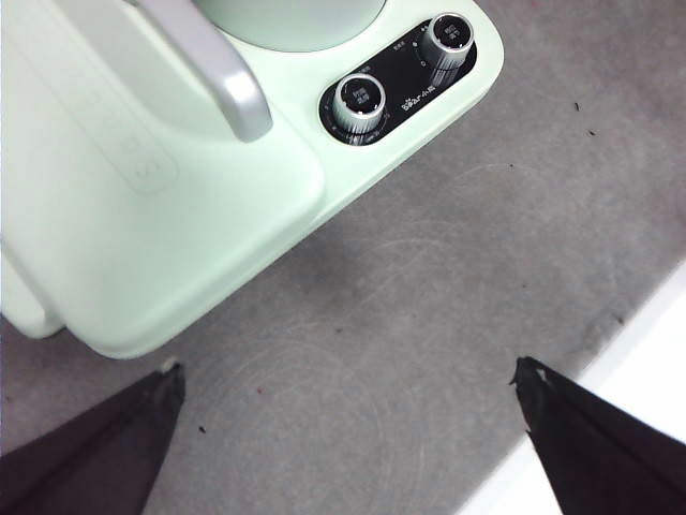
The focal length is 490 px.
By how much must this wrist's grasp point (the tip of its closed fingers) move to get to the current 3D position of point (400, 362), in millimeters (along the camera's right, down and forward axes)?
(34, 45, 227)

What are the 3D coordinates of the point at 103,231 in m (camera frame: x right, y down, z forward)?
(-0.130, -0.014, 0.258)

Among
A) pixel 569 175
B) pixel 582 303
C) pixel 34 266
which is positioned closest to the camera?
pixel 34 266

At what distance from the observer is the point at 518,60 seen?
1.414 ft

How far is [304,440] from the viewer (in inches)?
12.94

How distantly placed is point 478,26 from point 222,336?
0.960 ft

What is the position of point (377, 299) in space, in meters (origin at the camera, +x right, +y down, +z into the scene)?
(0.020, 0.031, 0.360)

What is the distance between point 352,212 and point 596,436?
0.977ft

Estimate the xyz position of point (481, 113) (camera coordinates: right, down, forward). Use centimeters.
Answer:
(11.0, -12.2, 41.2)

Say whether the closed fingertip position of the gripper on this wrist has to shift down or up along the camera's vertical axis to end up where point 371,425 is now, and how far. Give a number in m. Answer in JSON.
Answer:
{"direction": "down", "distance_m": 0.086}

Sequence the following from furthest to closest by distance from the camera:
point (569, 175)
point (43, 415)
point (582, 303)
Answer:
point (569, 175)
point (582, 303)
point (43, 415)

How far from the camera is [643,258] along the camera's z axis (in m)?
0.40

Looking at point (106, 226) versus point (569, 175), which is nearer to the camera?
point (106, 226)

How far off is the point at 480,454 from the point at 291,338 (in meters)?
0.15

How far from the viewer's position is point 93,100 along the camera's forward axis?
0.27 meters

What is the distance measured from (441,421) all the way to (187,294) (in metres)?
0.20

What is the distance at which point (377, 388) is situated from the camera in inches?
13.52

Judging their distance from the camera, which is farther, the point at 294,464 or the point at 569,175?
the point at 569,175

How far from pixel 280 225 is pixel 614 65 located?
36.1cm

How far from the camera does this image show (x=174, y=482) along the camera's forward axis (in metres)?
0.31

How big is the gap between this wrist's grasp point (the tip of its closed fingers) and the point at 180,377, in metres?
0.04

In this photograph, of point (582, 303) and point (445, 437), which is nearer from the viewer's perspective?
point (445, 437)

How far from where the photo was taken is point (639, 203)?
410 mm

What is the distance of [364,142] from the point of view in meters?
0.32

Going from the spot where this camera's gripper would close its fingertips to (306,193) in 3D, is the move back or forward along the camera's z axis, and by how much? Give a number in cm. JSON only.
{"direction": "forward", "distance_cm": 15.6}

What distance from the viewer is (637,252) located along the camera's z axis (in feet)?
1.30

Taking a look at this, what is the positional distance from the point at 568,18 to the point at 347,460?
42.7 cm
